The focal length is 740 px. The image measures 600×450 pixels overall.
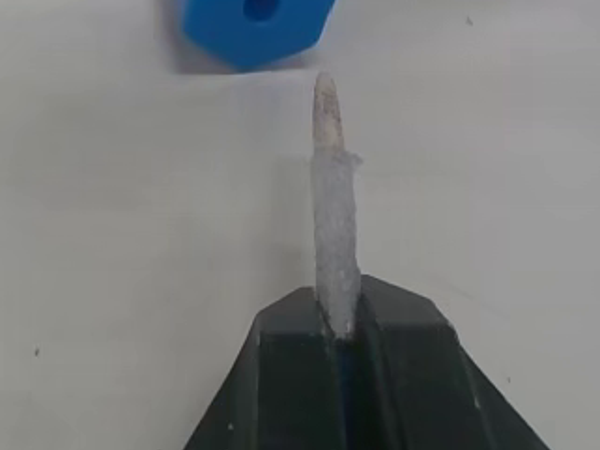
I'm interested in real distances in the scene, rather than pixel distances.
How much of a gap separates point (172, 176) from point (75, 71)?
0.03m

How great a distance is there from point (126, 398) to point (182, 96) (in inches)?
2.54

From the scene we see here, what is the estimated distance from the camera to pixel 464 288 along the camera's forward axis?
125mm

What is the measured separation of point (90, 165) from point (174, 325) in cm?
3.6

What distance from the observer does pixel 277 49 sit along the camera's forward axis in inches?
5.83

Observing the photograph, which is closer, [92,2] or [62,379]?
[62,379]

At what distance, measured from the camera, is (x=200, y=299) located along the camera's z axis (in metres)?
0.12

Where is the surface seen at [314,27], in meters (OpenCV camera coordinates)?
(0.003, -0.039, 0.146)

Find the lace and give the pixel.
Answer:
(326, 193)

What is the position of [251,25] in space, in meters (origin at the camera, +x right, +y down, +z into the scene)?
(-0.010, -0.039, 0.142)

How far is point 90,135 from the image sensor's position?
0.13m

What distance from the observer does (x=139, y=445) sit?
9.9cm

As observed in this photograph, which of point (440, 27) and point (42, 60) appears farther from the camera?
point (440, 27)

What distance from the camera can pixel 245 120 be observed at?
0.465 feet

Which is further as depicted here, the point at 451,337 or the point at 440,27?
the point at 440,27

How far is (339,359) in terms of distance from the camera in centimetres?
7.7

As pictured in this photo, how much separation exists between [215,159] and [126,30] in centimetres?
4.2

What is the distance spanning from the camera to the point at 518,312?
0.405ft
